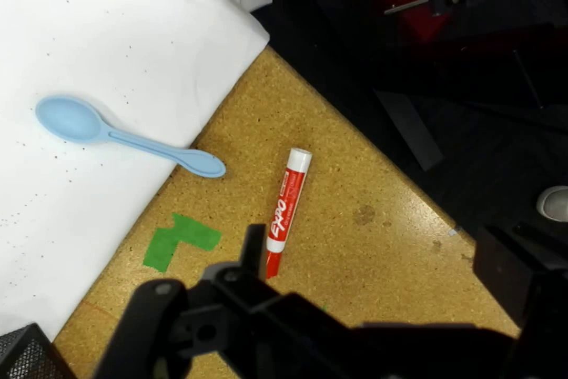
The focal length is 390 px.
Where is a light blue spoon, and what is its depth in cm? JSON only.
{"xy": [72, 119], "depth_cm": 29.0}
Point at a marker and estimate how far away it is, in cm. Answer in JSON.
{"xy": [287, 203], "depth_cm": 31.3}
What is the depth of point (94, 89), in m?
0.291
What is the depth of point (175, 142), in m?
0.305
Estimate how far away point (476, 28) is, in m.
0.958
